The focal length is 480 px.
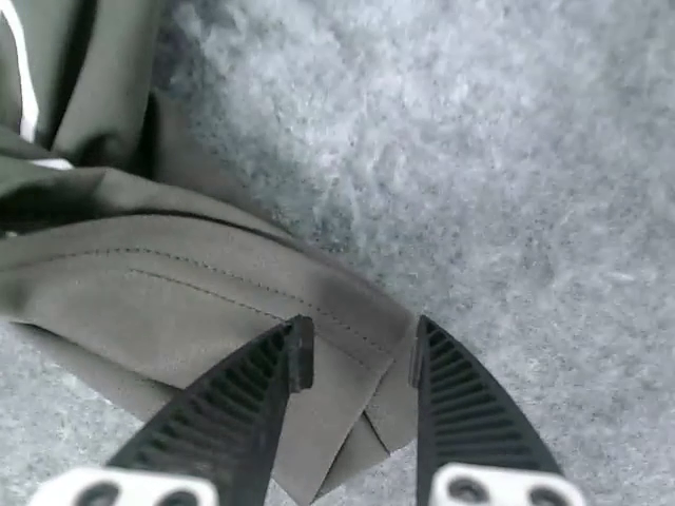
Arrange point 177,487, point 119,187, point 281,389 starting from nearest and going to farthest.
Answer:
point 177,487 < point 281,389 < point 119,187

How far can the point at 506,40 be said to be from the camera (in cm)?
15.1

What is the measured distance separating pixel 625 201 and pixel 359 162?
9.5 centimetres

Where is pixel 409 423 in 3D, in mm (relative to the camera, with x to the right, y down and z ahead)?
(27, 62, 170)

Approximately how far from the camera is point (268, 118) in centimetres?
15.7

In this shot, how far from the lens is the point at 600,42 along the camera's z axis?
153 millimetres

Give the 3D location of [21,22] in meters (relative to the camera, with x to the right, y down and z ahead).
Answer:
(-0.093, -0.067, 0.143)

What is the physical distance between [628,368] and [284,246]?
0.144m

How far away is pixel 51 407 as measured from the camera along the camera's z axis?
0.181 metres

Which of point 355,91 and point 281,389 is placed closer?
point 281,389

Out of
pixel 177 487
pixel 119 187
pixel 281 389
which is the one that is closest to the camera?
pixel 177 487

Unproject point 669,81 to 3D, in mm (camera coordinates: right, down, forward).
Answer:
(110, -55, 156)

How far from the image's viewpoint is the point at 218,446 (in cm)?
8.6

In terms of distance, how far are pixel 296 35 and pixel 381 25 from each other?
26 mm

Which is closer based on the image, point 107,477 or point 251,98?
point 107,477

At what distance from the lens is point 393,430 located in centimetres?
17.1

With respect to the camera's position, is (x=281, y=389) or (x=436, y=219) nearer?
(x=281, y=389)

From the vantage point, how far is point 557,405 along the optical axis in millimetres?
193

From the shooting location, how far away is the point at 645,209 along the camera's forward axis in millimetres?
170

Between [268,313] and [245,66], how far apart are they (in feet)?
0.263

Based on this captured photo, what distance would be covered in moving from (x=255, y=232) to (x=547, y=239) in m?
0.104

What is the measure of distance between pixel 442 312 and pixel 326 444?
6.3 cm

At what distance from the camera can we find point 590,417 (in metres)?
0.195
